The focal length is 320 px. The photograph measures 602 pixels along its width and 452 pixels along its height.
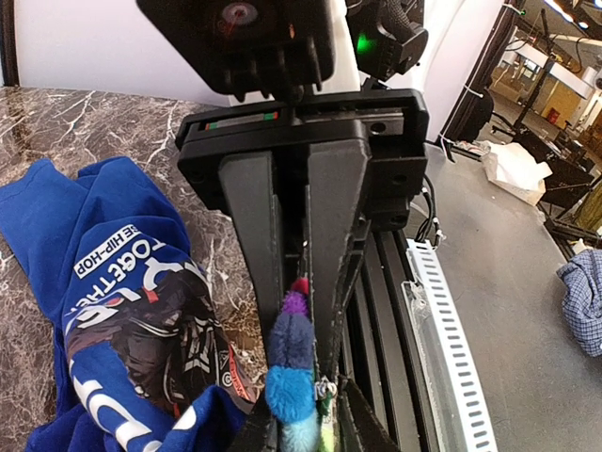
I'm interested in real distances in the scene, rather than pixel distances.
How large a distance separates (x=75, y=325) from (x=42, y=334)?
0.360 ft

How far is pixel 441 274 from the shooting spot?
0.372m

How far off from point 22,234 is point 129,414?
24.6cm

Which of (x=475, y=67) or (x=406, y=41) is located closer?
(x=406, y=41)

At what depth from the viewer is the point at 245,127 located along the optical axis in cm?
11.5

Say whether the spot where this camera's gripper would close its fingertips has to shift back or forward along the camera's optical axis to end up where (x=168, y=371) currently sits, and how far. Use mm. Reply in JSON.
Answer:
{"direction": "forward", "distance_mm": 59}

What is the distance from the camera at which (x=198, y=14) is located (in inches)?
2.10

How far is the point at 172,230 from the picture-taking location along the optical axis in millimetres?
276

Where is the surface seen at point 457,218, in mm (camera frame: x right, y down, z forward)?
(257, -8, 472)

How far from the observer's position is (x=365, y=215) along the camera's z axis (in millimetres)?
142

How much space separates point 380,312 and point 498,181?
0.488 meters

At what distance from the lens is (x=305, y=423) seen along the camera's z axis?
7.4 cm

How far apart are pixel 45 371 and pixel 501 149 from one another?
82.7 centimetres

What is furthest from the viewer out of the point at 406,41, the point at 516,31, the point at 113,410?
the point at 516,31

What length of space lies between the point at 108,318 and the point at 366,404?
5.85 inches

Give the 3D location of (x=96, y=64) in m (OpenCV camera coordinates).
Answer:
(-0.400, -0.319, 0.506)

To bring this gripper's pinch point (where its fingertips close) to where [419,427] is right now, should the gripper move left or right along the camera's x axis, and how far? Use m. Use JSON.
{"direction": "right", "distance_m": 0.106}

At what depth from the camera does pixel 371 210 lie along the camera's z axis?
143mm

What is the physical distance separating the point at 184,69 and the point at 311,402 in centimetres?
60.7

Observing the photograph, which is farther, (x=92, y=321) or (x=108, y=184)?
(x=108, y=184)

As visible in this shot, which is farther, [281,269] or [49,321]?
[49,321]

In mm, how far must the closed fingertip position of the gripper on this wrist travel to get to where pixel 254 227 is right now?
56

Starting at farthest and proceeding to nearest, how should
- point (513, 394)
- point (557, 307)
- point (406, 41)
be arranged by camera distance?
1. point (557, 307)
2. point (513, 394)
3. point (406, 41)

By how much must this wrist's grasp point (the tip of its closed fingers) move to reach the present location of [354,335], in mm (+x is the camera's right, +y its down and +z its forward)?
(53, 52, 200)

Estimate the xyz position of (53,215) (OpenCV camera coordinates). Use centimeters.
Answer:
(-22.1, -0.8, 23.6)

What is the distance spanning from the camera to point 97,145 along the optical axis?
379mm

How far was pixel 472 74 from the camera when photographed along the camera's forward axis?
0.552m
